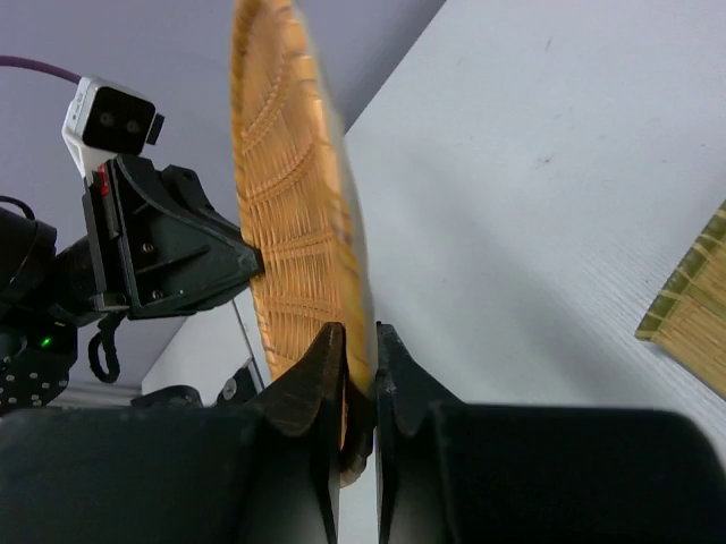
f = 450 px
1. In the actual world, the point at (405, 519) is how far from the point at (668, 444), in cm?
4.1 cm
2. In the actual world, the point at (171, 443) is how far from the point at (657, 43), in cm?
46.8 cm
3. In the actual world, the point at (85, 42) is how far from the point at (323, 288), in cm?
47.7 cm
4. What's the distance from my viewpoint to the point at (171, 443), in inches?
1.3 in
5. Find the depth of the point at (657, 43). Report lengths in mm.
365 mm
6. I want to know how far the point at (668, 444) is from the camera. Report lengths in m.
0.031 m
